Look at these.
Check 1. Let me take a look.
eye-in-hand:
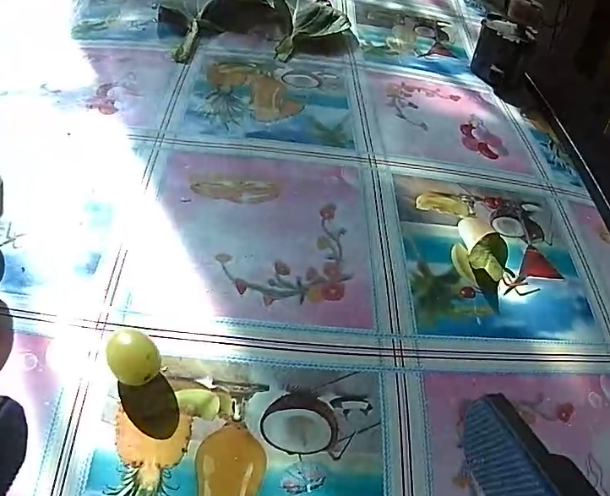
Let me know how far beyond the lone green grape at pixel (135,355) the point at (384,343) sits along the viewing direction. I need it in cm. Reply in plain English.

Approximately 4.5 cm.

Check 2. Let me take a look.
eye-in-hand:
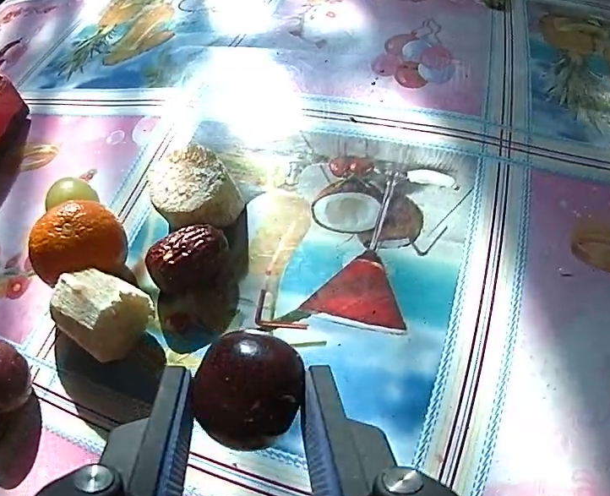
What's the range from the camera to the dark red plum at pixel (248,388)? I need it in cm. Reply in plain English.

I'd estimate 11.1 cm.

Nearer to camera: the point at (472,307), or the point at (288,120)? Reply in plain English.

The point at (472,307) sits closer.

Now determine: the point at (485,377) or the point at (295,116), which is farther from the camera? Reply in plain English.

the point at (295,116)

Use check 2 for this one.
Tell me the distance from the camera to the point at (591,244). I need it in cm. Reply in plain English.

17.0 cm from the camera.

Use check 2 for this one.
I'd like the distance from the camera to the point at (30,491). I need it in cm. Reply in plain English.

The point at (30,491) sits about 14.1 cm away.

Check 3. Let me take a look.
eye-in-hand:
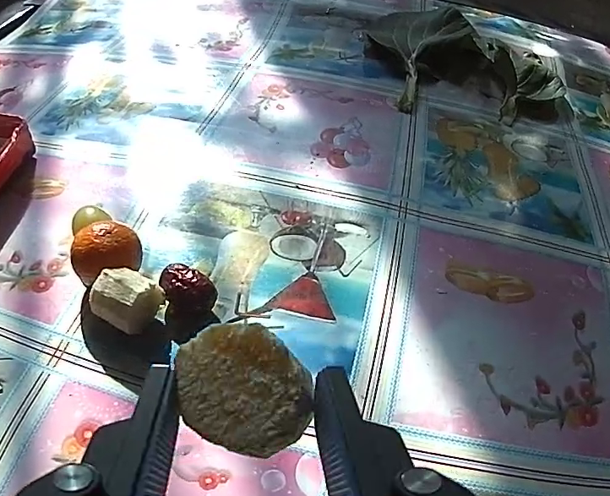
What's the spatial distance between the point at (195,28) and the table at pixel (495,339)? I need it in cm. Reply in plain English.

About 41.0 cm.

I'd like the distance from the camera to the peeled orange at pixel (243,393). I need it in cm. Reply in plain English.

11.4 cm or so.

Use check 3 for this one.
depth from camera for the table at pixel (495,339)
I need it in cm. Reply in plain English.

Depth: 25.2 cm.

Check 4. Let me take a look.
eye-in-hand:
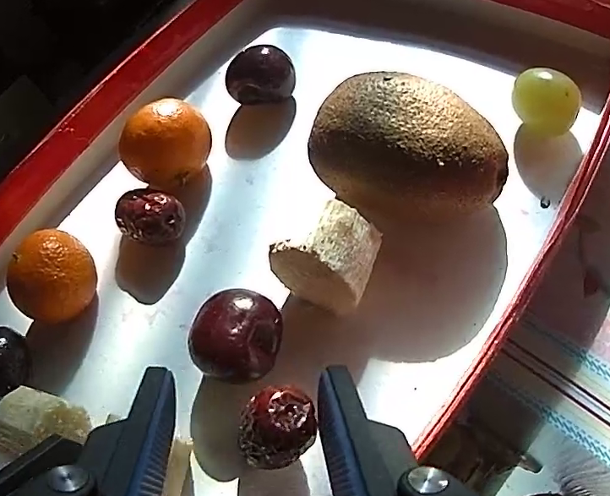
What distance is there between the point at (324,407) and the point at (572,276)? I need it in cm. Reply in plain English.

Somewhere around 9.1 cm.

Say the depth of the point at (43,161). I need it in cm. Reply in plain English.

About 22.0 cm from the camera.

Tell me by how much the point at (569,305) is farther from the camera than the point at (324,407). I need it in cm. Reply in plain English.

About 3.3 cm.

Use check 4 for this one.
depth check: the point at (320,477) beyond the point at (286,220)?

no

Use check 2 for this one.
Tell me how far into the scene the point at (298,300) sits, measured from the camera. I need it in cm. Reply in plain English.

It's about 17.4 cm away.

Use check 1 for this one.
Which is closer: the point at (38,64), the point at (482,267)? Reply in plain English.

The point at (482,267) is closer.

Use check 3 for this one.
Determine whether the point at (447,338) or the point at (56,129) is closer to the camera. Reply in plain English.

Going with the point at (447,338).

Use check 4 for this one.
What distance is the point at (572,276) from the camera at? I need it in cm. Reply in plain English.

Its depth is about 14.7 cm.

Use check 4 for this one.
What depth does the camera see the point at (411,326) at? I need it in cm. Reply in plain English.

It's roughly 15.1 cm from the lens.

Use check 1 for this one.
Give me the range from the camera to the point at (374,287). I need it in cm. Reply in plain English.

I'd estimate 27.9 cm.

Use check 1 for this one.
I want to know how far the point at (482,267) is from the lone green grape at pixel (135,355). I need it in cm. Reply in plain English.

Just about 20.3 cm.

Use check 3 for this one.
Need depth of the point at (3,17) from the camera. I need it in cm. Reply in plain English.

It's 51.1 cm away.

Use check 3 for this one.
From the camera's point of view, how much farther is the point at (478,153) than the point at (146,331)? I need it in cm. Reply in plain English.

12.6 cm behind.

